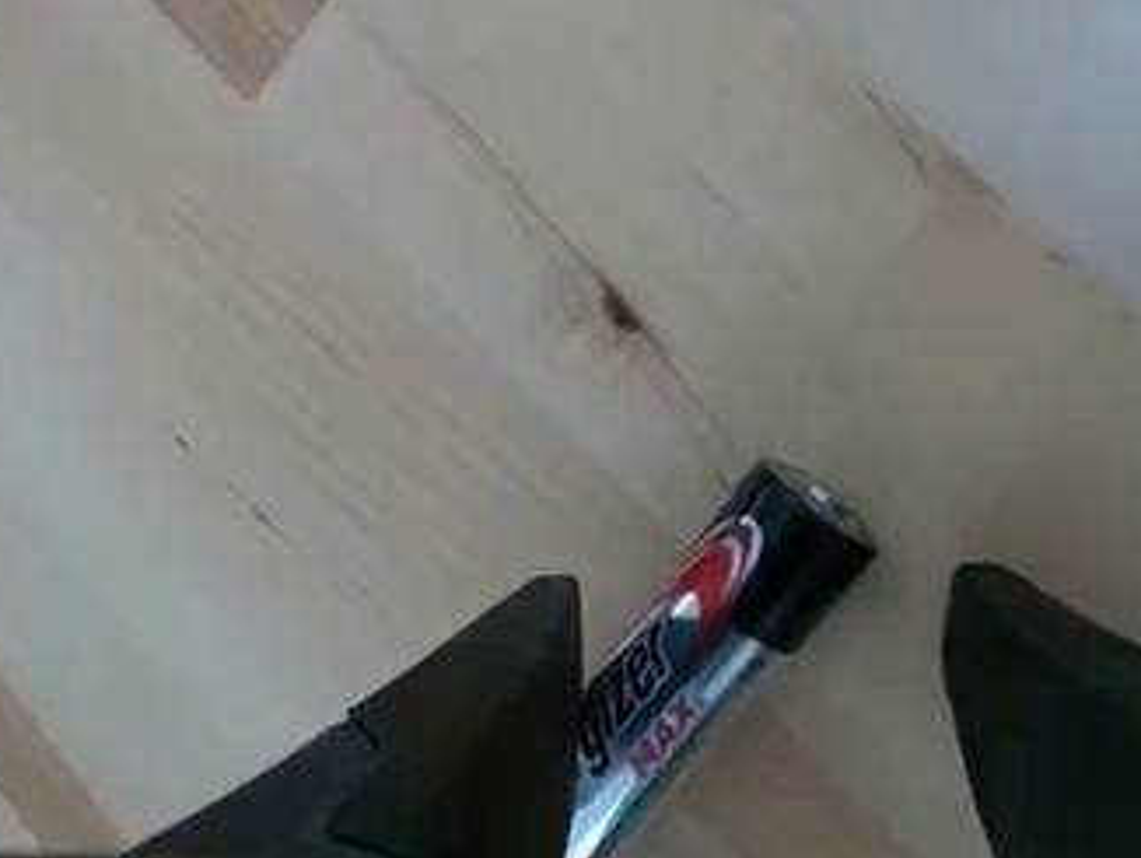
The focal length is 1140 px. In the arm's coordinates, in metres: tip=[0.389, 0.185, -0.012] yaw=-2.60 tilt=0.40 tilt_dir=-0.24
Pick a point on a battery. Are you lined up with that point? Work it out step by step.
Battery: at (782, 548)
Where the gripper would land: (772, 622)
Error right in the image: about 0.004 m
Error up in the image: about 0.010 m
Image right, in the arm's axes = (cos(yaw), sin(yaw)) = (cos(-2.60), sin(-2.60)) = (-0.857, -0.516)
Image up, in the arm's axes = (-sin(yaw), cos(yaw)) = (0.516, -0.857)
Move = error right * image right + error up * image up = 0.004 * (-0.857, -0.516) + 0.010 * (0.516, -0.857) = (0.002, -0.011) m
Target = tip + move = (0.389, 0.185) + (0.002, -0.011) = (0.391, 0.174) m
Length of the move = sqrt(0.002^2 + (-0.011)^2) = 0.011 m
Lined up (within 0.02 m)? 0.011 < 0.02, so yes
